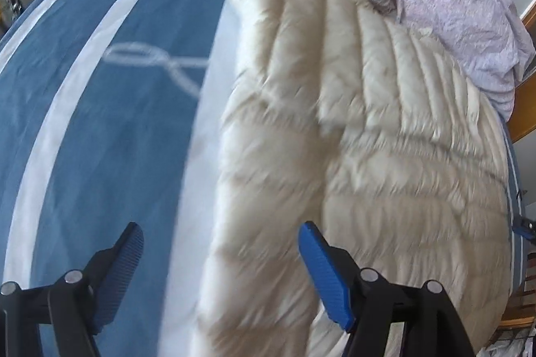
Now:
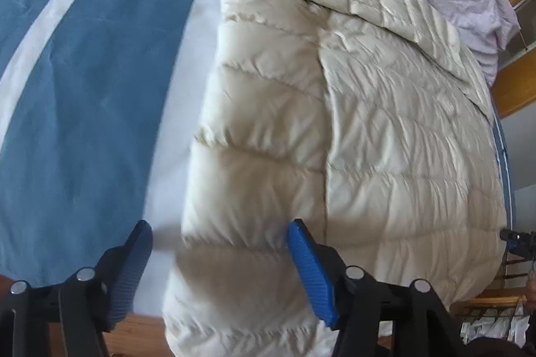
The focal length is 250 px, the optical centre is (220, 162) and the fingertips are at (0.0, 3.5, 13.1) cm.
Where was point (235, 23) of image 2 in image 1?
[234, 188]
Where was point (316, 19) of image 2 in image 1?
[326, 146]
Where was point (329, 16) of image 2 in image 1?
[341, 135]
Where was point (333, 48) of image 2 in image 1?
[339, 192]
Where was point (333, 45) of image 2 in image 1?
[340, 187]
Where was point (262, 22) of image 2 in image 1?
[264, 181]
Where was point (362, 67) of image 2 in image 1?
[367, 213]
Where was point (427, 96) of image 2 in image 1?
[436, 207]
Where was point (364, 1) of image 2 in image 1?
[383, 106]
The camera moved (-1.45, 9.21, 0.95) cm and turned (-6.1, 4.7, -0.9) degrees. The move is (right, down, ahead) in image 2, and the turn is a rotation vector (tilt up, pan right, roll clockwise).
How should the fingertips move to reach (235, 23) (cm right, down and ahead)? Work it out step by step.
Match in image 1: (234, 188)
Lens distortion: too large to triangulate
Depth by eye ≈ 14.5 cm
Right of the camera ≈ 1.0 cm
Down from the camera ≈ -9.1 cm
From the fingertips = (right, down, depth) - fingertips = (1.0, -9.1, 14.5) - (0.0, 3.5, 13.1) = (1.0, -12.6, 1.4) cm
If I closed now, would that point be between the fingertips? no
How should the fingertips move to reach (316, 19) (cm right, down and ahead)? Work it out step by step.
Match in image 1: (326, 146)
Lens distortion: too large to triangulate
Depth by eye ≈ 17.6 cm
Right of the camera ≈ 8.2 cm
Down from the camera ≈ -12.2 cm
From the fingertips = (right, down, depth) - fingertips = (8.2, -12.2, 17.6) - (0.0, 3.5, 13.1) = (8.2, -15.7, 4.5) cm
If I closed now, would that point be between the fingertips? no
